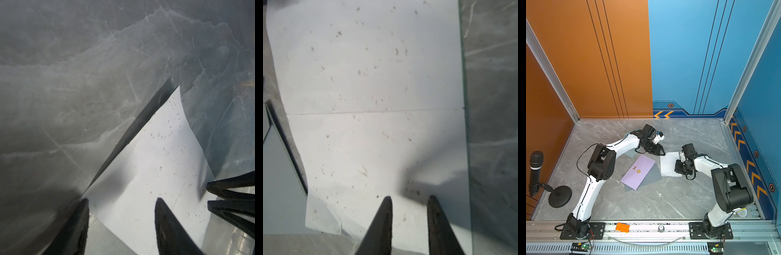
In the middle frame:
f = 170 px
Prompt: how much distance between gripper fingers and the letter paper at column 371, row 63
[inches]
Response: approximately 3.0 inches

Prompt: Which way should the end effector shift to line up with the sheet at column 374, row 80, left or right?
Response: left

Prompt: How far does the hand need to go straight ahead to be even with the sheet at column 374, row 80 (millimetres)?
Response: approximately 30 millimetres

